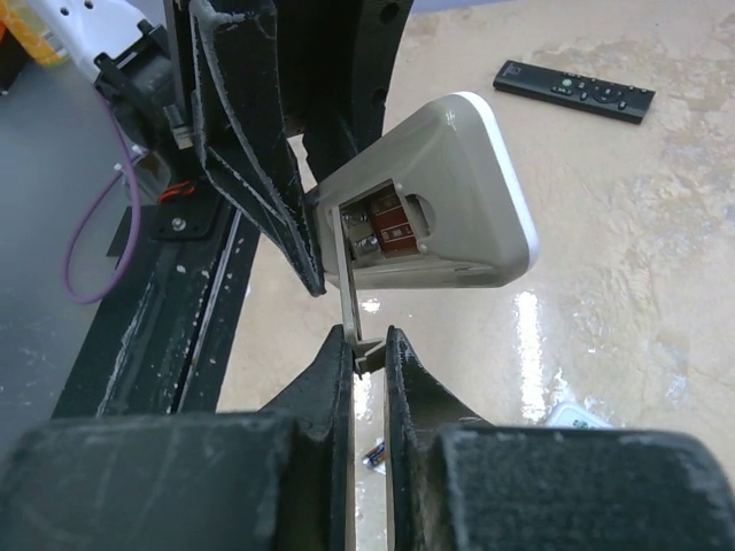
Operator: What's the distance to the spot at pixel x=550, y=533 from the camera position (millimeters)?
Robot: 29 mm
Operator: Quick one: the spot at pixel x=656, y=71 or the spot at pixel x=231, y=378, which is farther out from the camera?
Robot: the spot at pixel x=656, y=71
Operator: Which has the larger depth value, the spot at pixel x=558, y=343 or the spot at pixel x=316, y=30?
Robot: the spot at pixel x=558, y=343
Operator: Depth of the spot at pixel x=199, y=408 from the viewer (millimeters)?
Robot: 371 mm
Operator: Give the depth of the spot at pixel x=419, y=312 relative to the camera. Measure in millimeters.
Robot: 374 mm
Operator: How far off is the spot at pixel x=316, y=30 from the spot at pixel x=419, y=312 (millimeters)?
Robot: 251 mm
